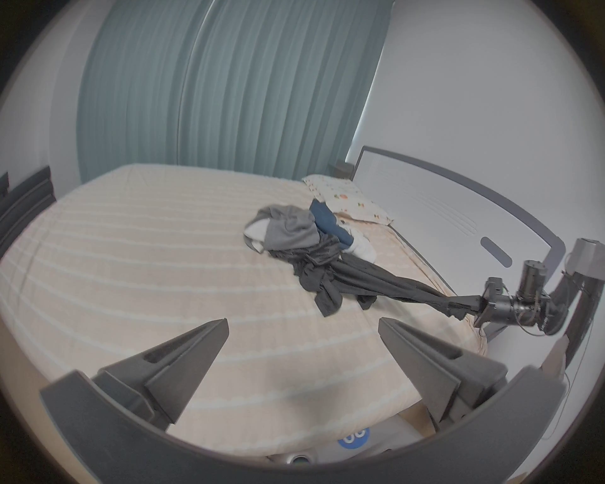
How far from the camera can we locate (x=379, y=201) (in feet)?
3.36

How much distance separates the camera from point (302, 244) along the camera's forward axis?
0.46 metres

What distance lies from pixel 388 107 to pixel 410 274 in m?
1.25

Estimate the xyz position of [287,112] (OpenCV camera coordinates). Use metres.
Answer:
(-0.132, -1.163, 1.237)

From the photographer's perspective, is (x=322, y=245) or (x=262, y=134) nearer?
(x=322, y=245)

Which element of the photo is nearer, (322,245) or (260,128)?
(322,245)

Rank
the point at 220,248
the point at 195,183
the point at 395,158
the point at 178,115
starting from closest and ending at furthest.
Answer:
the point at 220,248 < the point at 195,183 < the point at 395,158 < the point at 178,115

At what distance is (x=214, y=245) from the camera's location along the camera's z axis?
447 millimetres

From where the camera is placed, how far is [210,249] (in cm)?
42.7

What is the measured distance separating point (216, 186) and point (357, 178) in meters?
1.08

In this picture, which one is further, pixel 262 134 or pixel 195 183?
pixel 262 134

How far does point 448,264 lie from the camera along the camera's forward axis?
552 mm

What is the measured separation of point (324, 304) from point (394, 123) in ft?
4.22

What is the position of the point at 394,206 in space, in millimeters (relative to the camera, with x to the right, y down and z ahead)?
(557, -213, 896)

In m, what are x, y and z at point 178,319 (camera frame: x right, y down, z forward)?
(-0.239, 0.150, 0.250)

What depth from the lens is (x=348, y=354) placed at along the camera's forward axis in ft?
0.93

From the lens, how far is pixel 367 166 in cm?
116.9

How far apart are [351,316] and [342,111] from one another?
1746 millimetres

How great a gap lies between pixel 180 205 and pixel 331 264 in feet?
2.10

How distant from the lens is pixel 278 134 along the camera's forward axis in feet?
4.38

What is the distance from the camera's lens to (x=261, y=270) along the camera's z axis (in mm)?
425

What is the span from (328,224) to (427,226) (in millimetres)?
545

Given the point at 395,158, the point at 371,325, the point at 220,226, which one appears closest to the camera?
the point at 371,325
